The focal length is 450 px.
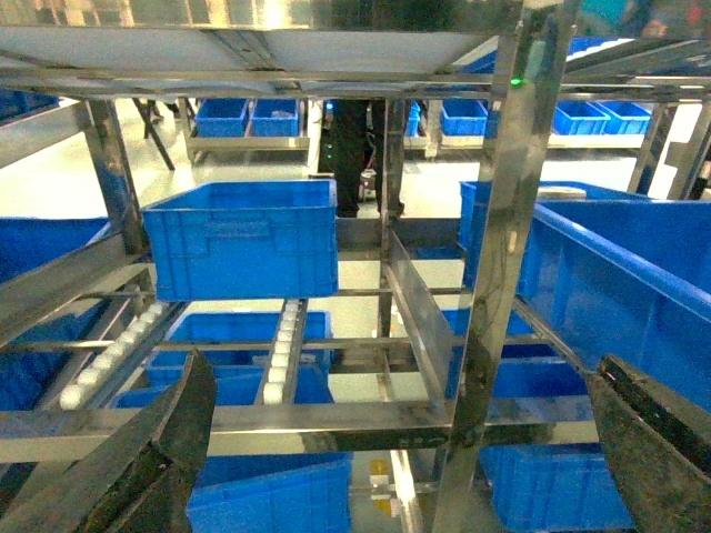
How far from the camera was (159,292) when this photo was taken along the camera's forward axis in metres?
0.768

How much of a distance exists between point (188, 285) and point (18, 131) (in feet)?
1.320

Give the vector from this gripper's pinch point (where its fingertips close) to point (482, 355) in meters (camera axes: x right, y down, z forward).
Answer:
(0.105, 0.054, 0.334)

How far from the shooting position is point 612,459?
90 mm

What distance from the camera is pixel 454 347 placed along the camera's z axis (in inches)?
18.41

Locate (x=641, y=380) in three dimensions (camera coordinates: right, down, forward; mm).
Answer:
(54, 20, 88)

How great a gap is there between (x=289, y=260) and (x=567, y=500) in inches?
25.32

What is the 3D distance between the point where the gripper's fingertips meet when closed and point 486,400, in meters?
0.400

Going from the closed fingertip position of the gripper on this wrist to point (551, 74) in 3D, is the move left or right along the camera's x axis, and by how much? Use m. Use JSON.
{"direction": "right", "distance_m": 0.121}

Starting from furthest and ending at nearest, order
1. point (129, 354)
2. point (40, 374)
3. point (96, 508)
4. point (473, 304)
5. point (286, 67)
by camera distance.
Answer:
point (40, 374) → point (129, 354) → point (286, 67) → point (473, 304) → point (96, 508)

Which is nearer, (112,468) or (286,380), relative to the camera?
(112,468)

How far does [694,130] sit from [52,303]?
1.449 metres

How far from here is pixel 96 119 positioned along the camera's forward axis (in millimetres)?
969

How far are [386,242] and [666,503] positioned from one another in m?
1.085

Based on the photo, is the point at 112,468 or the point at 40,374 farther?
the point at 40,374

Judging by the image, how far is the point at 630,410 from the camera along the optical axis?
8.3 centimetres

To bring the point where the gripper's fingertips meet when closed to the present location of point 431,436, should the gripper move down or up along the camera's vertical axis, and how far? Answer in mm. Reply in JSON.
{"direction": "down", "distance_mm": 153}

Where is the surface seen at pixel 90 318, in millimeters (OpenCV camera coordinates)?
(-608, 91, 995)

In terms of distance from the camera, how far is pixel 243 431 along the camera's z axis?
48.6 centimetres

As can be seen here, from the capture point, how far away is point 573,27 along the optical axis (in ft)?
0.969

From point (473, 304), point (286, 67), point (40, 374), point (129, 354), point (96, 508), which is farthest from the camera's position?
point (40, 374)

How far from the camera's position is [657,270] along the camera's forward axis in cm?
43.5

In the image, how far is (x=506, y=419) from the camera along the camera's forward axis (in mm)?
495

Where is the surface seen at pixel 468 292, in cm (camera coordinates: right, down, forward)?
(9.7, 1.5, 42.4)

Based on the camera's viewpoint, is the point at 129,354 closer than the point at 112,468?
No

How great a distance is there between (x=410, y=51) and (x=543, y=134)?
6.22 inches

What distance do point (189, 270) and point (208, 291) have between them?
48 mm
